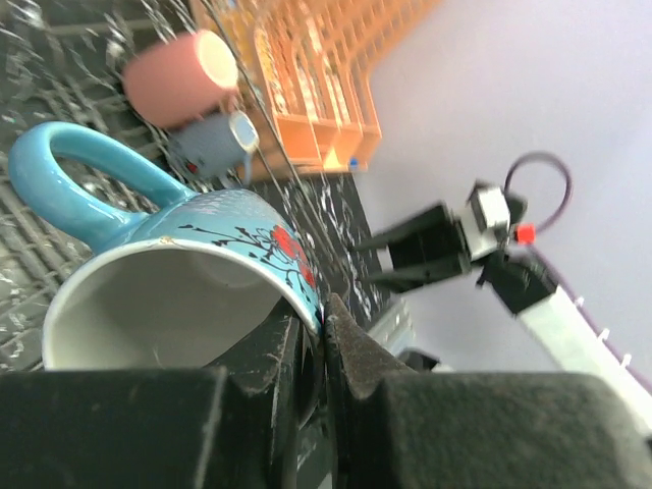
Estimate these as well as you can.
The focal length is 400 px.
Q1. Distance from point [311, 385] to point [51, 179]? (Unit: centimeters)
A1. about 9 cm

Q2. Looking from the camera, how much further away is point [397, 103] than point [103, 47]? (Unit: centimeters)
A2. about 36 cm

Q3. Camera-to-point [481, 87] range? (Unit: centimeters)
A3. about 71 cm

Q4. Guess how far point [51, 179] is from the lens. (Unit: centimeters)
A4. about 11 cm

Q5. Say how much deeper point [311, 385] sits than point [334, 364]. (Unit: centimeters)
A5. about 4 cm

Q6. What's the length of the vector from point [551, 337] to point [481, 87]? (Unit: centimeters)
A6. about 46 cm

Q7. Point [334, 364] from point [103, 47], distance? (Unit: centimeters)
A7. about 49 cm

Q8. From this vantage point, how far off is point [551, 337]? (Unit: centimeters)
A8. about 48 cm

